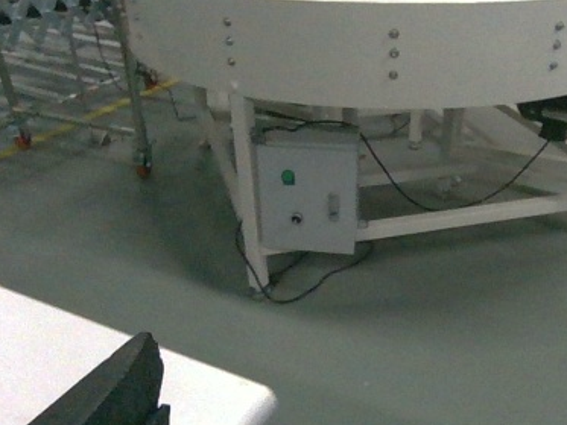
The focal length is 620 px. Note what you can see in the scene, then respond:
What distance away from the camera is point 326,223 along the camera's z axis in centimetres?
160.5

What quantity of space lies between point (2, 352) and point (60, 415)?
46.8 centimetres

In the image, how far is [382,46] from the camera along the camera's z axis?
129.3 cm

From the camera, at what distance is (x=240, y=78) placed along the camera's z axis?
1.446m

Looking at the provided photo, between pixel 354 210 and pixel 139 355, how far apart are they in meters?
1.494

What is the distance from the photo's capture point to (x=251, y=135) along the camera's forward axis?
1540 millimetres

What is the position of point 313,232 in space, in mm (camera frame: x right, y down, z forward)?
(80, 54, 1624)

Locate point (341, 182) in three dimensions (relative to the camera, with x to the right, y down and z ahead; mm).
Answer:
(145, -75, 1540)

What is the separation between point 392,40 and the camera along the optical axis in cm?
128.5

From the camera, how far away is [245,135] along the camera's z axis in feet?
4.991

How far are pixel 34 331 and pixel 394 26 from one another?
993 millimetres

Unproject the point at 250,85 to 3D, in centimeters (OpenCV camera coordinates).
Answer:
(-7.5, -29.4, 144.3)

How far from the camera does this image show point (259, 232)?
1.664 meters

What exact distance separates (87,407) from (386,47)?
1.291 meters

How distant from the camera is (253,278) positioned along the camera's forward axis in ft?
5.704

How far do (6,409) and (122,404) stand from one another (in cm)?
41.5

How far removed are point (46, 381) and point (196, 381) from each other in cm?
11.1

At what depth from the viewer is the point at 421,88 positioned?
1325 millimetres
